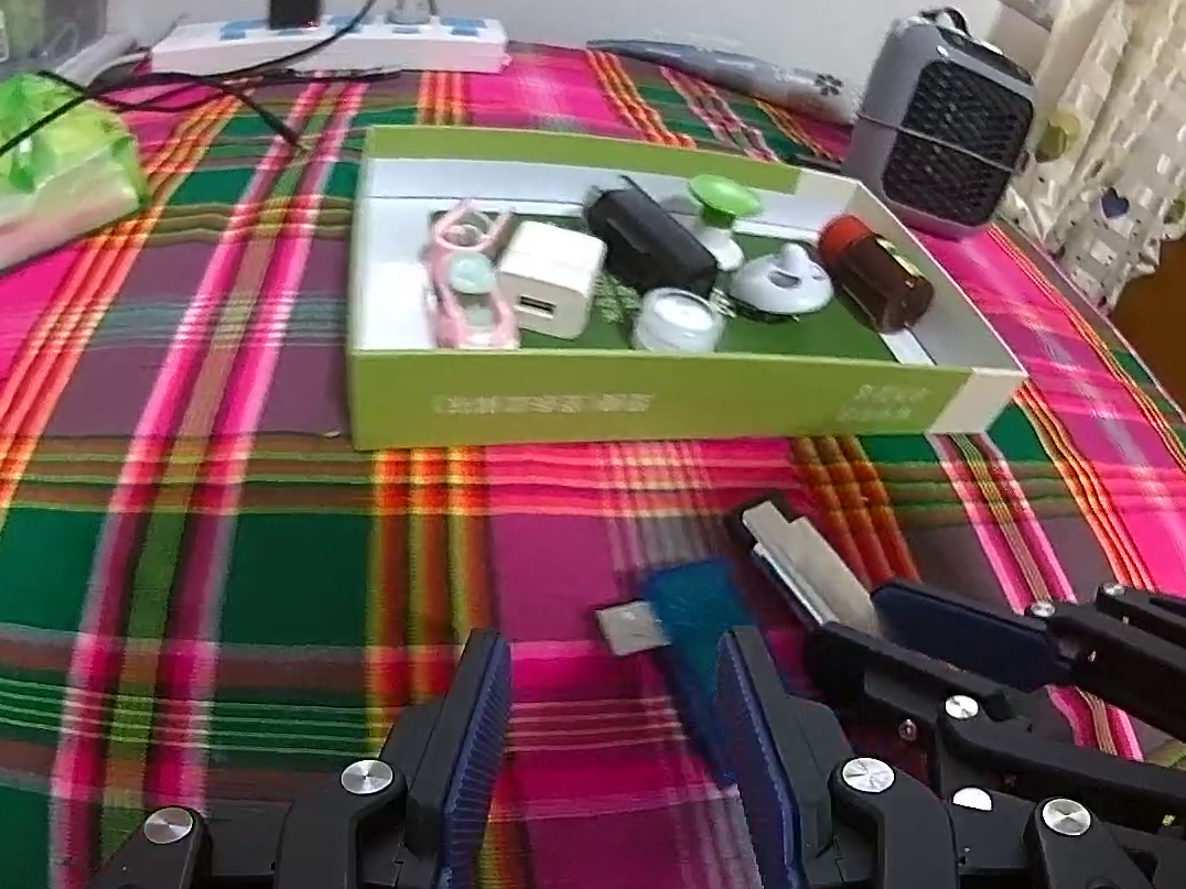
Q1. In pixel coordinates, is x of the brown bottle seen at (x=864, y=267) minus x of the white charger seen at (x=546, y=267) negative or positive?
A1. Positive

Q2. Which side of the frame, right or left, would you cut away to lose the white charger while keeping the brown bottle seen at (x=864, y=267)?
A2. Left

